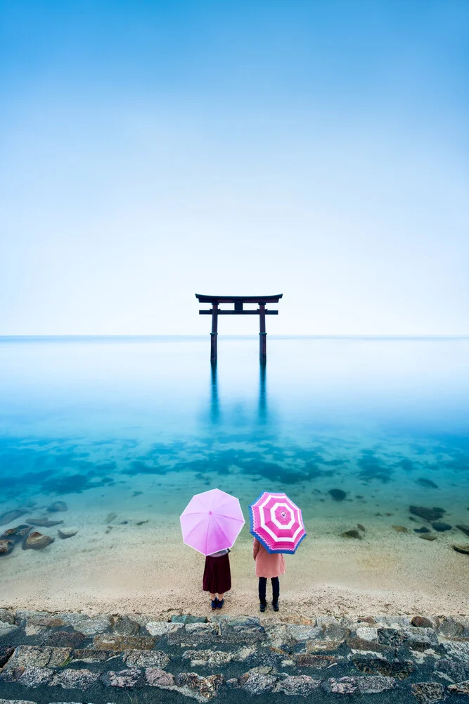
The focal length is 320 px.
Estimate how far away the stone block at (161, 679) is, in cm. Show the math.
Endpoints: (144, 675), (174, 682)
Physical size ≈ 26.7 cm
Size in the image = √((174 - 144)² + (682 - 675)²) = 31 px
Distance = focal length · physical size / size in the image = 320 · 26.7 / 31 = 275.6 cm
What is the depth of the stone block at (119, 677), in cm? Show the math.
Endpoints: (101, 680), (142, 675)
Physical size ≈ 35.9 cm
Size in the image = √((142 - 101)² + (680 - 675)²) = 41 px
Distance = focal length · physical size / size in the image = 320 · 35.9 / 41 = 280.2 cm
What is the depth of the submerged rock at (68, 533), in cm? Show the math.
Endpoints: (57, 532), (76, 535)
Physical size ≈ 35.5 cm
Size in the image = √((76 - 57)² + (535 - 532)²) = 19 px
Distance = focal length · physical size / size in the image = 320 · 35.5 / 19 = 597.9 cm
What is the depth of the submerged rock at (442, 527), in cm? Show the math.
Endpoints: (432, 526), (452, 527)
Physical size ≈ 37.9 cm
Size in the image = √((452 - 432)² + (527 - 526)²) = 20 px
Distance = focal length · physical size / size in the image = 320 · 37.9 / 20 = 606.4 cm
